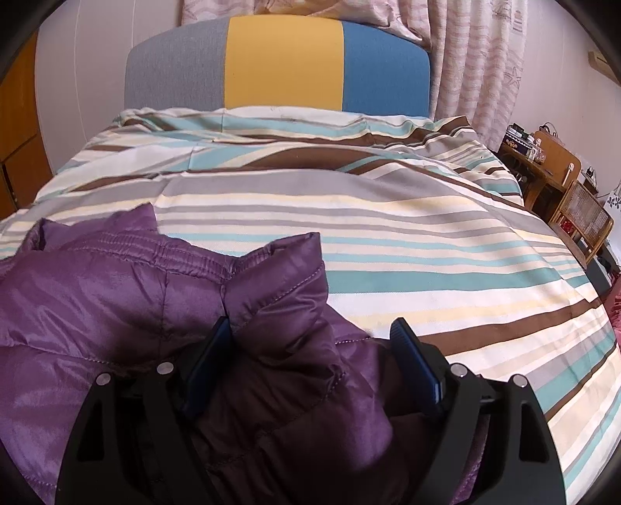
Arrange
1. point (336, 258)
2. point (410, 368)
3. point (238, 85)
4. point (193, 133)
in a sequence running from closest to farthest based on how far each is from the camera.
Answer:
point (410, 368) → point (336, 258) → point (193, 133) → point (238, 85)

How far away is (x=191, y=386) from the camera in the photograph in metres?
0.065

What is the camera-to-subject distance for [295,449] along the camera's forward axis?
6.9 cm

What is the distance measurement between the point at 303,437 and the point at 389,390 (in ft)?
0.165

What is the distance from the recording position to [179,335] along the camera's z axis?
9.9 centimetres

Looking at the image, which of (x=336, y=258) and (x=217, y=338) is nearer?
(x=217, y=338)

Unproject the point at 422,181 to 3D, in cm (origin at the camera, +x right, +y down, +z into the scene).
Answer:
(11.7, -8.1, 22.0)

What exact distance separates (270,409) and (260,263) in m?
0.065

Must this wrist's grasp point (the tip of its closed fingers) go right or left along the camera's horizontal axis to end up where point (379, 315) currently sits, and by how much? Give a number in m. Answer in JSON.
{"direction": "right", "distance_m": 0.042}

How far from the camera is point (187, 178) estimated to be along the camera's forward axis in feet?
0.749

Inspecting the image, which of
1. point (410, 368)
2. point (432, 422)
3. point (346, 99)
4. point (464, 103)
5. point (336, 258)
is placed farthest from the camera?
point (464, 103)

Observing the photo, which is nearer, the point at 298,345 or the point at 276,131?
the point at 298,345

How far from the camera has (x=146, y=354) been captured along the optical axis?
3.52 inches

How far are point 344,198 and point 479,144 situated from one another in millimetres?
682

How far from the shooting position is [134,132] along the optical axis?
17.97 inches

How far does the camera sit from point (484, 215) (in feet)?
0.640

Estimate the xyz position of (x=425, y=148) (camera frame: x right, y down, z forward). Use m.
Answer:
(0.350, -0.337, 0.609)

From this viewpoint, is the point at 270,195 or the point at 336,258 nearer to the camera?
the point at 336,258

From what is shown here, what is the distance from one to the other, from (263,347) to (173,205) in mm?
171

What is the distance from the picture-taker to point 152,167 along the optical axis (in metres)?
0.296

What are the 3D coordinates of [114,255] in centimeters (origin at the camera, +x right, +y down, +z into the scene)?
(-10.1, -0.2, 9.3)

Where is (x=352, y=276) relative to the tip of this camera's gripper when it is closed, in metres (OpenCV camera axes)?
(0.028, -0.025, 0.031)

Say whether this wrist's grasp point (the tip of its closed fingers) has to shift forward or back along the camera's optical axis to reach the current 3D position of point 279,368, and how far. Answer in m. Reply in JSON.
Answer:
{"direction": "back", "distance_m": 0.035}

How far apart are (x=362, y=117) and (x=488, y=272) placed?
2.255 feet

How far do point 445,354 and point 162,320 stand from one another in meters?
0.160

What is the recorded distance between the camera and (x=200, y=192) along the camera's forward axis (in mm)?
213

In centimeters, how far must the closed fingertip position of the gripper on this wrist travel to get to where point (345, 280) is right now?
4.3
